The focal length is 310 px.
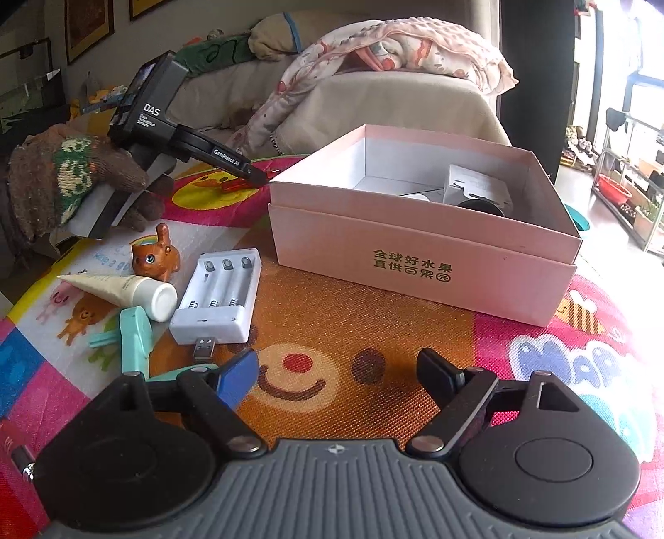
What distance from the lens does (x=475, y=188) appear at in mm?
265

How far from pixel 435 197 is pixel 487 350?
19.0 cm

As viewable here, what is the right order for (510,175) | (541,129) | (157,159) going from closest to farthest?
(157,159) → (510,175) → (541,129)

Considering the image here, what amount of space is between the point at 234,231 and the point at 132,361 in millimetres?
169

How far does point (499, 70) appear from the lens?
1.381 feet

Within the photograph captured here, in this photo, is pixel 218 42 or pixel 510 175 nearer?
pixel 510 175

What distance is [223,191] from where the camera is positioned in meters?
0.361

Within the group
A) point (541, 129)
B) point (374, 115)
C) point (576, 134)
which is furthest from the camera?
point (576, 134)

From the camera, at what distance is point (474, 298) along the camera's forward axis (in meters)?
0.181

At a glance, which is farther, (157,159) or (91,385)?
(157,159)

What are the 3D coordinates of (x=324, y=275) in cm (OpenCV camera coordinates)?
(-0.8, -0.3, 22.3)

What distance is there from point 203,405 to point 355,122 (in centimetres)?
44.5

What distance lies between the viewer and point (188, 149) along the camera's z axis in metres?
0.238

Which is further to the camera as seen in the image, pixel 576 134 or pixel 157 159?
pixel 576 134

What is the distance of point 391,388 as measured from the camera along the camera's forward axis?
15.0 cm

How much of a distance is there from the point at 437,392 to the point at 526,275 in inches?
3.92

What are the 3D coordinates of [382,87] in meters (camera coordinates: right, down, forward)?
(0.066, -0.273, 0.377)

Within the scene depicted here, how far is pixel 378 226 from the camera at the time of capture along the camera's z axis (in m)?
0.179

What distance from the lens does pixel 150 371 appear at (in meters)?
0.159

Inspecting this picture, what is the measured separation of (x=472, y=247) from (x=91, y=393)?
9.88 inches

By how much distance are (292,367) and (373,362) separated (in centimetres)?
4.4

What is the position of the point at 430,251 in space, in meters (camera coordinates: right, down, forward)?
(0.055, -0.017, 0.174)

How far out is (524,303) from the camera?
0.168 meters
